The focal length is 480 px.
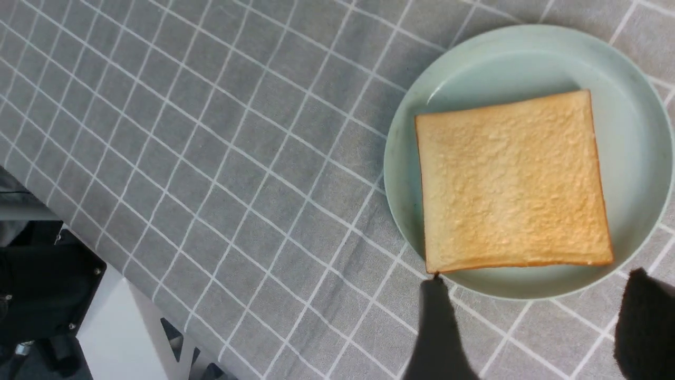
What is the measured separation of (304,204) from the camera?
41.8cm

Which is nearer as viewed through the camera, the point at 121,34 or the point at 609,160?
the point at 609,160

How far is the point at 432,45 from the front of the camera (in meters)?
0.38

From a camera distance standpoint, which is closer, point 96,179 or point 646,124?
point 646,124

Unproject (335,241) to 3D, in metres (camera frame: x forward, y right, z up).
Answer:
(0.405, -0.010, -0.036)

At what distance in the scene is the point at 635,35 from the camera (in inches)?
12.47

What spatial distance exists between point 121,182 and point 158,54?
0.463ft

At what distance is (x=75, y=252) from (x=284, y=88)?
301mm

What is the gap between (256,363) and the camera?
43.1 cm

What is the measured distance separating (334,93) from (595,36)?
19.9 centimetres

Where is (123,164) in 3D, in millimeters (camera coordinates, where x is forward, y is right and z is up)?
(514, -240, 36)

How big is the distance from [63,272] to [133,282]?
0.243ft

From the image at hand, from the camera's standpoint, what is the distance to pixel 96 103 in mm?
535

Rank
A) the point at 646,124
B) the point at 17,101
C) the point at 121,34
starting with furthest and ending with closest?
the point at 17,101 → the point at 121,34 → the point at 646,124

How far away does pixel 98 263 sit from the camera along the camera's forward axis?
1.753 feet

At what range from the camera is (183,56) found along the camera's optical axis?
484 millimetres

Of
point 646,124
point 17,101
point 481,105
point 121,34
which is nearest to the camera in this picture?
point 646,124

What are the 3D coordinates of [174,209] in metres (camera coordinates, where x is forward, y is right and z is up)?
(0.482, -0.174, -0.011)

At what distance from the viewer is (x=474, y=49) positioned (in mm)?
348

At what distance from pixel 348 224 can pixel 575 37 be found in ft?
0.70

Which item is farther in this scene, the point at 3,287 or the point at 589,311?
the point at 3,287

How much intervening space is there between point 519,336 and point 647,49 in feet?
0.69

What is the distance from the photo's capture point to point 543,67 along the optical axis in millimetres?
335
